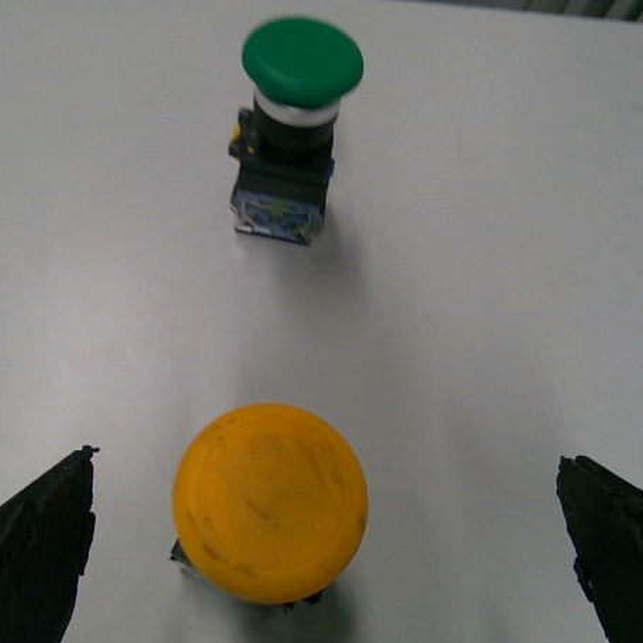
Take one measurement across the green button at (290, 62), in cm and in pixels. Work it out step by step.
Actual span ≈ 3.8 cm
Edge pixels: (242, 62), (362, 62)
Span in the image = 362 − 242 = 120 px
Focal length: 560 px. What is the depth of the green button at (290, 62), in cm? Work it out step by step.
Depth = focal length × actual span / span in the image = 560 × 3.8 / 120 = 17.7 cm
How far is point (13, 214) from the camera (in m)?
0.222
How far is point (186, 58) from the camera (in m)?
0.272
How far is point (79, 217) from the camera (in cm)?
22.4
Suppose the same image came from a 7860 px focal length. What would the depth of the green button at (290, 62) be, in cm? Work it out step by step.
Depth = focal length × actual span / span in the image = 7860 × 3.8 / 120 = 248.9 cm
